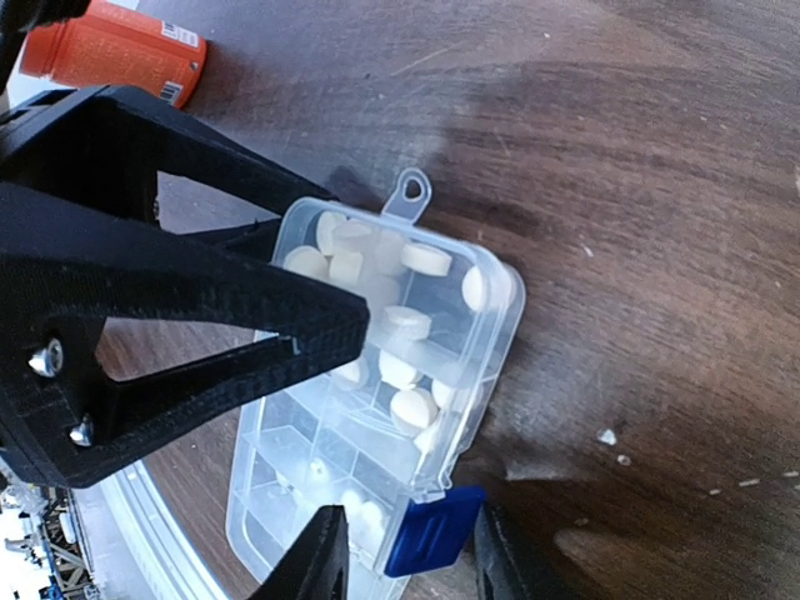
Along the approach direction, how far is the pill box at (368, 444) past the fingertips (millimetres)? Only counting the approach direction, the pill box at (368, 444) is forward of the fingertip plane by 17 mm.
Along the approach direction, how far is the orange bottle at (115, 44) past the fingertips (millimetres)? Only counting the approach direction, the orange bottle at (115, 44) is forward of the fingertip plane by 134 mm.
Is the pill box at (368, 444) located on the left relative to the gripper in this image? Yes
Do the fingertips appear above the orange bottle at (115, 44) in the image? No.
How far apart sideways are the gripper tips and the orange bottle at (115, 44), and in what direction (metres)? Compared with the fingertips, the orange bottle at (115, 44) sits off to the side by 0.154 m left.
